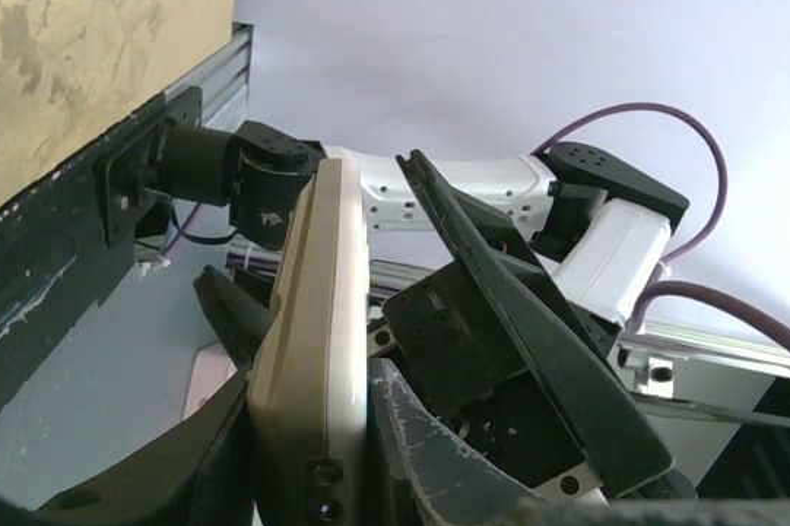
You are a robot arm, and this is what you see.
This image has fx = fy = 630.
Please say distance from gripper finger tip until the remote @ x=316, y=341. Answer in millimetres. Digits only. 43
